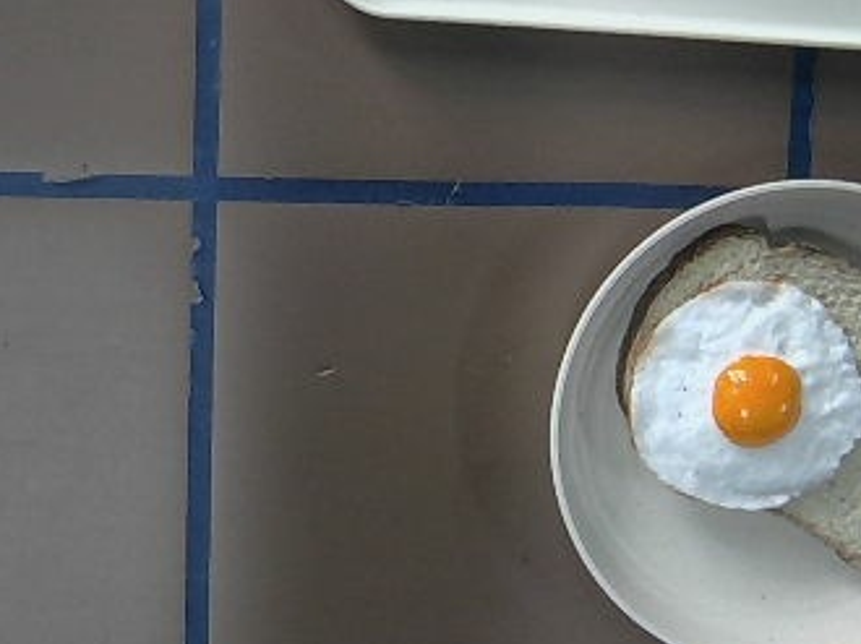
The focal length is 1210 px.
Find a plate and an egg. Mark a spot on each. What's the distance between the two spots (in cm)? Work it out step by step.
Plate: pixel (737, 590), depth ≈ 50.5 cm
Egg: pixel (747, 402), depth ≈ 46.6 cm
Gap in the image plane ≈ 8.3 cm
Depth gap = 50.5 − 46.6 = 3.9 cm
Distance = √(gap in the image plane² + depth gap²) = √(8.3² + 3.9²) = 9.2 cm
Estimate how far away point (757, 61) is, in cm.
48.8
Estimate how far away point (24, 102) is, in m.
0.479
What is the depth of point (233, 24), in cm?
47.9
